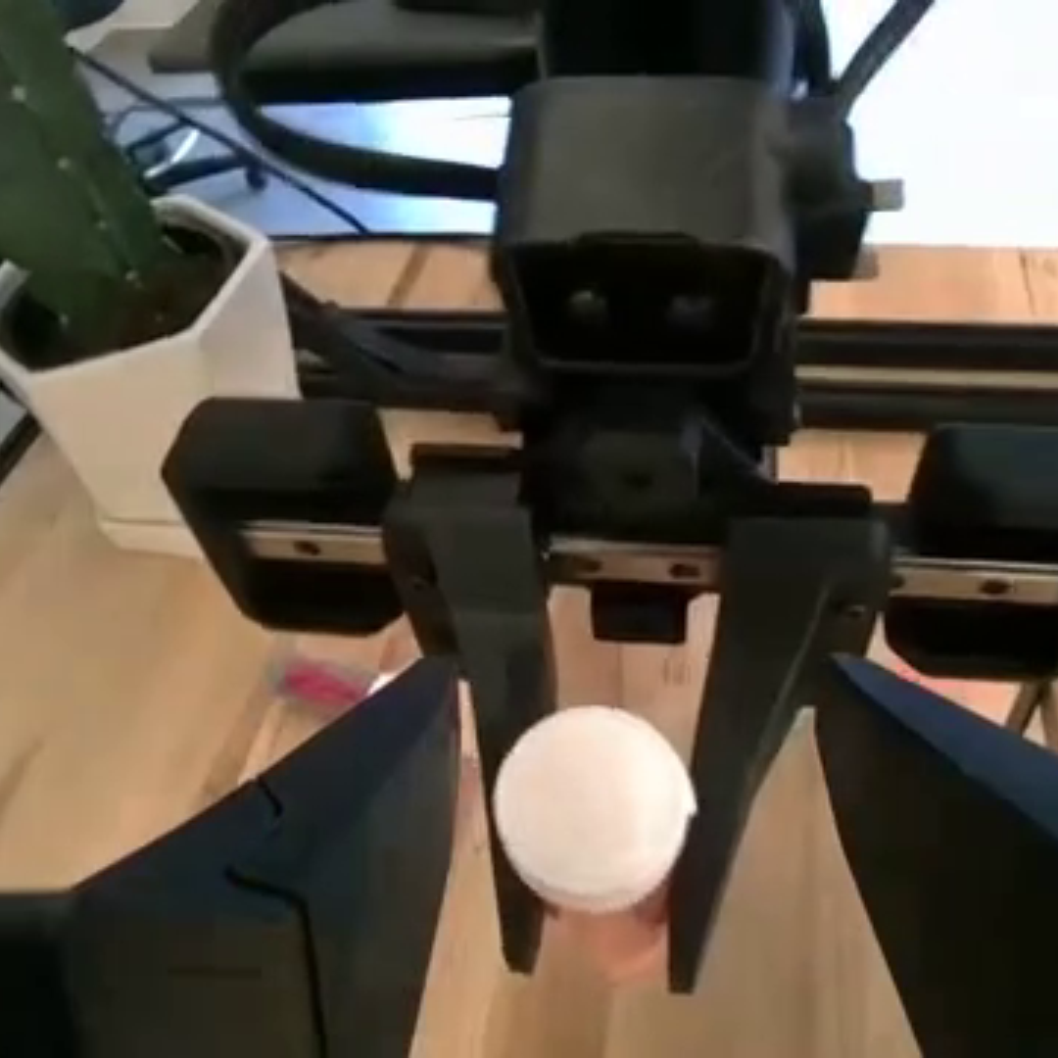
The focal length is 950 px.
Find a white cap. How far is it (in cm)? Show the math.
Location: (592, 792)
Edge pixels: (547, 896), (636, 718)
Size in the image = √((636 − 547)² + (896 − 718)²) = 199 px
Physical size ≈ 2.7 cm
Depth = focal length × physical size ÷ size in the image = 950 × 2.7 ÷ 199 = 12.9 cm
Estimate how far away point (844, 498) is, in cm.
18.4
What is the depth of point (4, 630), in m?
0.485
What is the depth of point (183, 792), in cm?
41.3
